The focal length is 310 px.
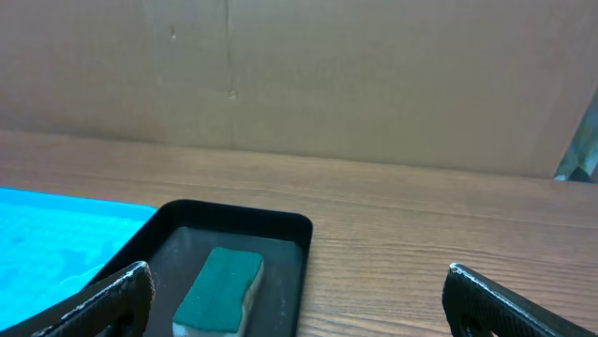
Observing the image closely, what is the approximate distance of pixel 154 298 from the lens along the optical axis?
0.30 meters

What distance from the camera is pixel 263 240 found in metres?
0.38

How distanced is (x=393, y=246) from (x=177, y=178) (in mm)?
364

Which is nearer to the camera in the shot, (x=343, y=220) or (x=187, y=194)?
(x=343, y=220)

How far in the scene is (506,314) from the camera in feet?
0.22

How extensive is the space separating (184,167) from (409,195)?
1.333 ft

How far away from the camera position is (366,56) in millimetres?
541

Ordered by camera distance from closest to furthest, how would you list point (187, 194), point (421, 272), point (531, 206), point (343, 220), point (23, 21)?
point (421, 272), point (343, 220), point (187, 194), point (531, 206), point (23, 21)

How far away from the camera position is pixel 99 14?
1.780 ft

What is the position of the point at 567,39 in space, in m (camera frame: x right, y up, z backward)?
(0.447, 0.214, -0.505)

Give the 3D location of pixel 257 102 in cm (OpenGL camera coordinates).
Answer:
(-8.2, 12.9, -59.6)

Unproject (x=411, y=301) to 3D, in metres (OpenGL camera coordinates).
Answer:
(0.117, -0.139, -0.317)

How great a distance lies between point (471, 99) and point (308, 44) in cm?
31.8

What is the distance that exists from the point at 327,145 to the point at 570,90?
44.3cm

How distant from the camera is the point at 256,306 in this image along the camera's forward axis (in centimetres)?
29.8

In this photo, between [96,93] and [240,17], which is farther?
[96,93]

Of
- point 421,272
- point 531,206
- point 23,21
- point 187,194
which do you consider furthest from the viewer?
point 23,21

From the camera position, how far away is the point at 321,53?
21.43 inches

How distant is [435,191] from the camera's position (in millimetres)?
535

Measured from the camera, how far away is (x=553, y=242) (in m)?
0.42

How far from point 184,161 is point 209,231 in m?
0.24

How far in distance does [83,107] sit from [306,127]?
18.60 inches

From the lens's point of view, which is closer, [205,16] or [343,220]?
[343,220]
